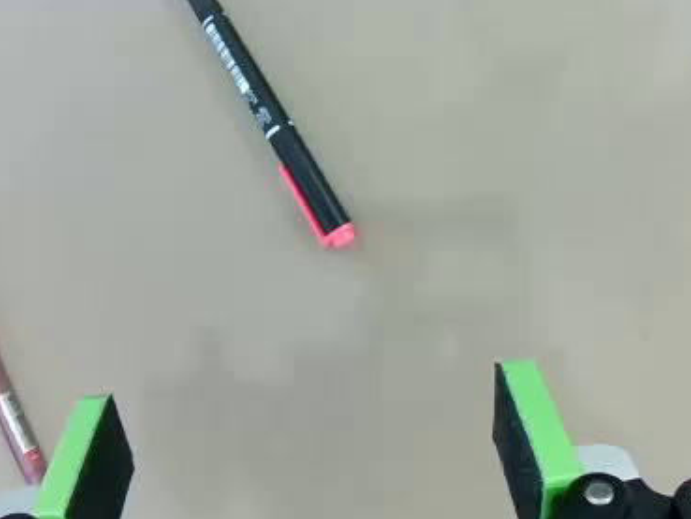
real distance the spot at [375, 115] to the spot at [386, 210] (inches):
1.4
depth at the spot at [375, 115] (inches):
9.8
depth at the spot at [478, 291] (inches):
9.7
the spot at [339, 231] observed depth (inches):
9.6
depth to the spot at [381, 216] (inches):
9.8
